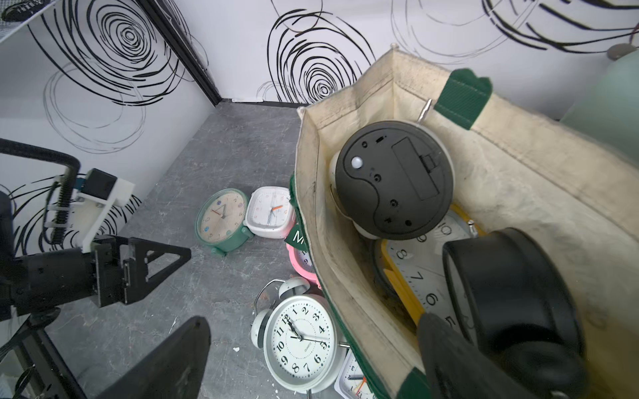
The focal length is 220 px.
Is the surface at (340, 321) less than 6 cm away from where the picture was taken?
No
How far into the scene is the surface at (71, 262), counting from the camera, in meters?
~0.243 m
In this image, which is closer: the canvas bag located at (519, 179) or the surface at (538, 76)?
The canvas bag located at (519, 179)
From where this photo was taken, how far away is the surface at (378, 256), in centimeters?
~25.7 cm
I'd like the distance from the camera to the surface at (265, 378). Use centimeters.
~32.9 cm
